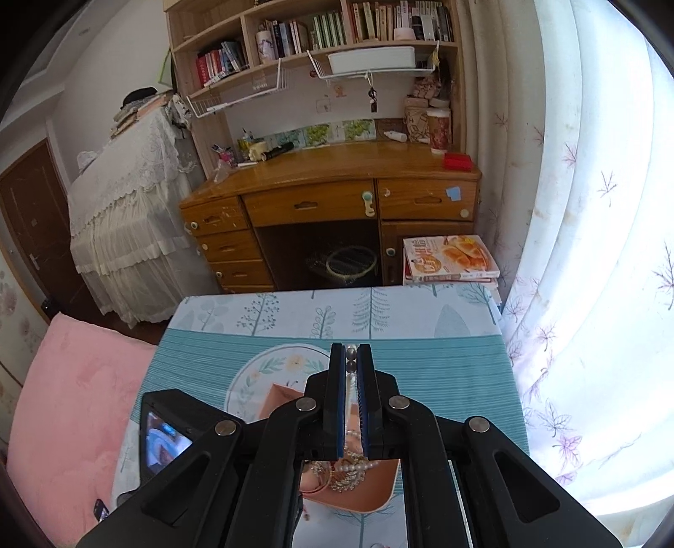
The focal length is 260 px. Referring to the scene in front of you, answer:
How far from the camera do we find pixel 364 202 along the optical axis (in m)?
1.092

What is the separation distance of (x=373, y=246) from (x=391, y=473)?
125.3cm

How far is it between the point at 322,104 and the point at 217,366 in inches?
63.31

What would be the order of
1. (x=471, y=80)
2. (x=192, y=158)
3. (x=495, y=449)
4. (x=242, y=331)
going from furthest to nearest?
(x=192, y=158) > (x=471, y=80) > (x=242, y=331) > (x=495, y=449)

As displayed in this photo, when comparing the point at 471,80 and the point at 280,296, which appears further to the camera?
the point at 471,80

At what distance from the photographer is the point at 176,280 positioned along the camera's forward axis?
1.410m

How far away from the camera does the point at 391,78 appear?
117.8 cm

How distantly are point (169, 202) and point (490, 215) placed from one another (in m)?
1.731

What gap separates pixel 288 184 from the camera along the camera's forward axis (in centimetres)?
108.7

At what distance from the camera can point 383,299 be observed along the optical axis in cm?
58.3

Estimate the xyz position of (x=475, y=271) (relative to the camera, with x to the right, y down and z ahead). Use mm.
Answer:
(440, -48, 806)

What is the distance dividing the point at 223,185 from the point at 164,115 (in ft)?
2.180

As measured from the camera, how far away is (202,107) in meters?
1.175

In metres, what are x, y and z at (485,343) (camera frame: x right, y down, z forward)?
(0.269, 0.111, 0.444)

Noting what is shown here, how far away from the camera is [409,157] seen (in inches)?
43.53

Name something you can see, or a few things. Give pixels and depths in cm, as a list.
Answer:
- tray [370,496]: 28.7 cm
- wooden desk [328,197]: 110.8 cm

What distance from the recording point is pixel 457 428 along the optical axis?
69 mm

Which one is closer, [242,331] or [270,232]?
[242,331]
